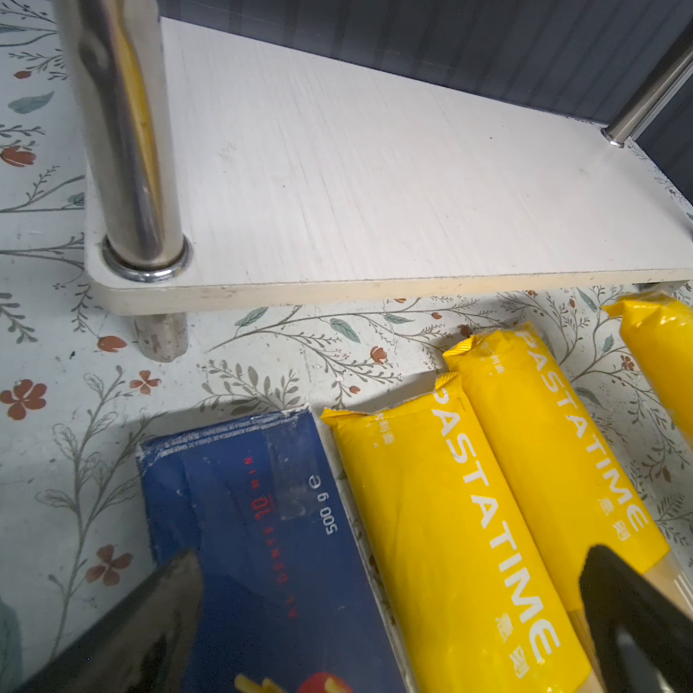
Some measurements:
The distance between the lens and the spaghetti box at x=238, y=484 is 0.151 m.
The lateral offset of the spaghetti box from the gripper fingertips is 0.058 m to the left.
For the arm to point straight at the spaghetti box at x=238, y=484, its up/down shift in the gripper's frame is 0.025 m down.
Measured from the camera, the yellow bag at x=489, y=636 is 0.166 m away.
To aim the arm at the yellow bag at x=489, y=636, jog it 0.043 m to the right and 0.090 m down.
